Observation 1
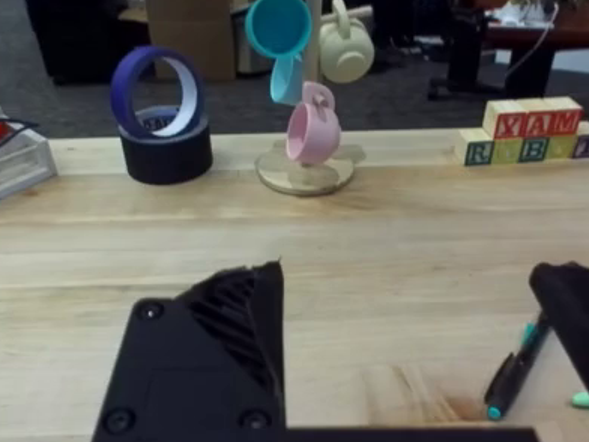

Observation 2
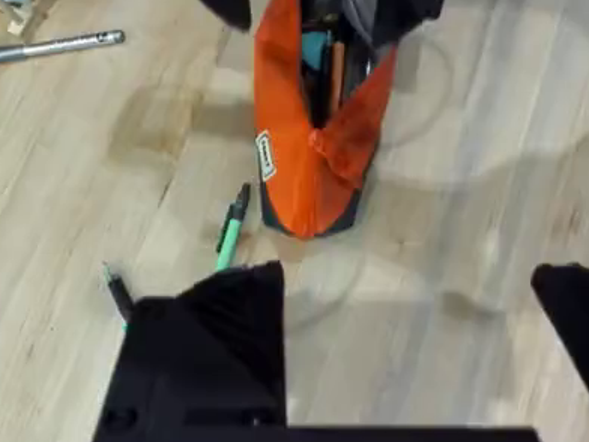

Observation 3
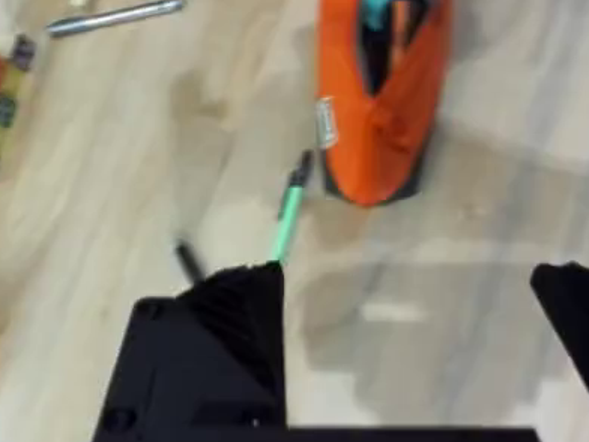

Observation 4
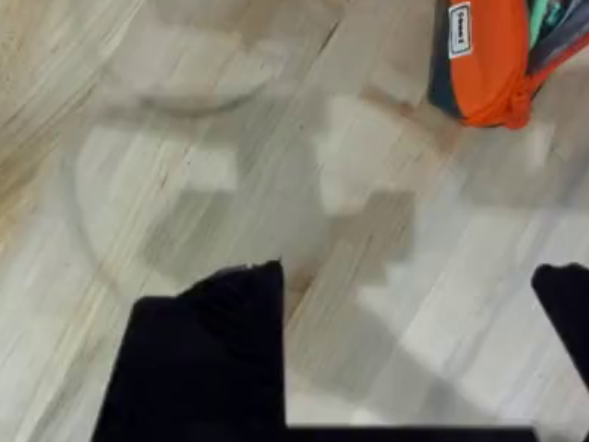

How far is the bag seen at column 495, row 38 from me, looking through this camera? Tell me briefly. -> 39 centimetres, roughly.
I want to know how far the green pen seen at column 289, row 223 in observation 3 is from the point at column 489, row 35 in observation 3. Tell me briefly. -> Roughly 23 centimetres.
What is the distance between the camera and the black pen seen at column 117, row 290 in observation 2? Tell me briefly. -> About 46 centimetres.
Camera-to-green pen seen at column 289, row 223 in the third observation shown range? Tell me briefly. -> 46 centimetres or so.
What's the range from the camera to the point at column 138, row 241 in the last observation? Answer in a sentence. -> The camera is 44 centimetres from the point at column 138, row 241 in the last observation.
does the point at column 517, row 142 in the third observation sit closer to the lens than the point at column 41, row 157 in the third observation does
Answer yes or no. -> Yes
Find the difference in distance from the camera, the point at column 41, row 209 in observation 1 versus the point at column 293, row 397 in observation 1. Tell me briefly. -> Looks like 18 centimetres.
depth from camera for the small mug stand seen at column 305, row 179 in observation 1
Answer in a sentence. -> Its depth is about 55 centimetres.
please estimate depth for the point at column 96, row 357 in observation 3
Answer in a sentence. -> The depth is 48 centimetres.
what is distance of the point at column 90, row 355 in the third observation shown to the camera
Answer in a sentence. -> That's 48 centimetres.
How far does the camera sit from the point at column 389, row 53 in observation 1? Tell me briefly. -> About 348 centimetres.
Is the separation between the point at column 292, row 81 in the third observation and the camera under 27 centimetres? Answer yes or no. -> No
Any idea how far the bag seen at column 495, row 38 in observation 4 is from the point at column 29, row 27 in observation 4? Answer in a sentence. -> It's about 35 centimetres.
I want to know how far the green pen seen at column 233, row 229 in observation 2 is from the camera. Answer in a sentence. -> I'd estimate 46 centimetres.
